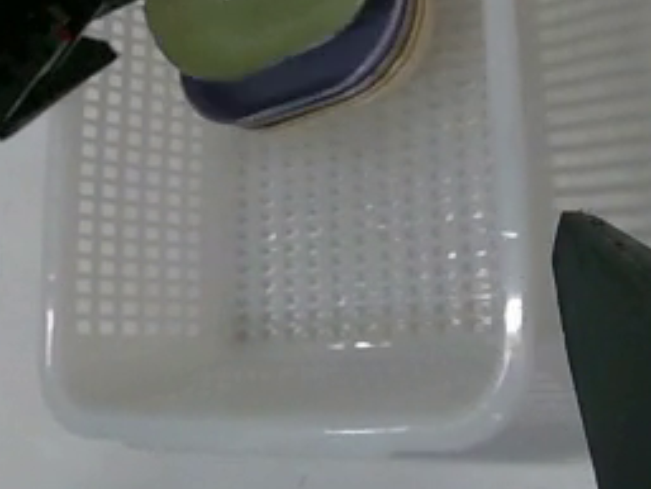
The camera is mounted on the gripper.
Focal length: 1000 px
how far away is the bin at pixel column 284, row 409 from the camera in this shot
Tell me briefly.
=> Looks like 17.5 in.
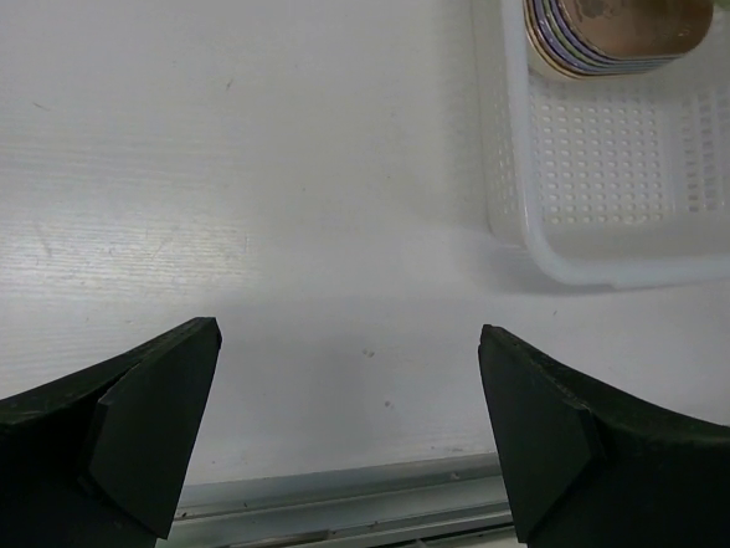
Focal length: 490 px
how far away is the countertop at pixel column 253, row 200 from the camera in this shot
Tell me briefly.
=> Looks like 13.3 in.
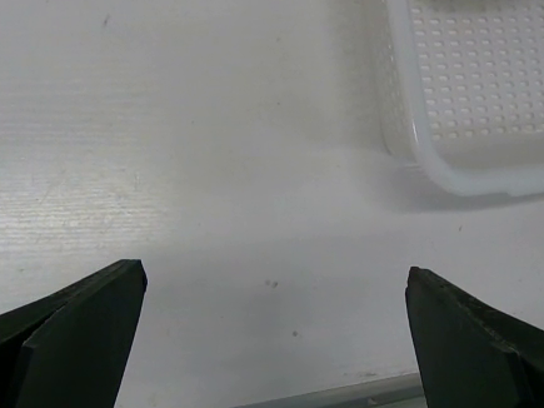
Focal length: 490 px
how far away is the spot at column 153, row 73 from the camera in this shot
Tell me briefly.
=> Looks like 13.5 in.
